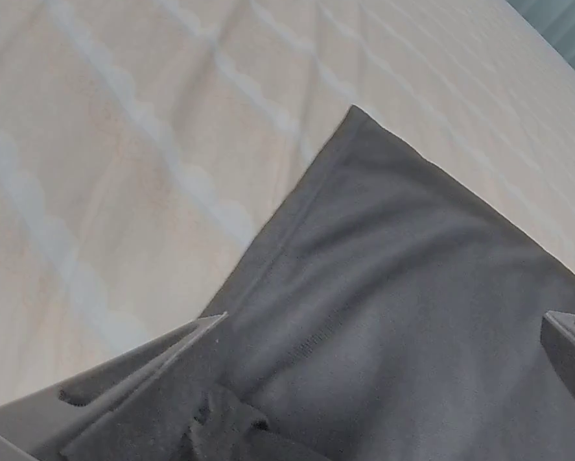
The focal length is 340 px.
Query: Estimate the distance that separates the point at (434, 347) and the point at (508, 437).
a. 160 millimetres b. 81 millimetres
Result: b
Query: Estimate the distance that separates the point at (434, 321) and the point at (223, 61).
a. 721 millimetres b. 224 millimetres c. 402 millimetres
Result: b
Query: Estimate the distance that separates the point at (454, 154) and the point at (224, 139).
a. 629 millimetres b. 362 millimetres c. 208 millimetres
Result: c
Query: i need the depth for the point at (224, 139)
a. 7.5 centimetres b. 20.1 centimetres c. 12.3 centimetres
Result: b
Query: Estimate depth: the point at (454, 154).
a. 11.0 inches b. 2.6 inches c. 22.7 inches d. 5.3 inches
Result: a
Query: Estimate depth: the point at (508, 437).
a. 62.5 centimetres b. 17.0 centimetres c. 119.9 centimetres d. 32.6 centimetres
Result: b
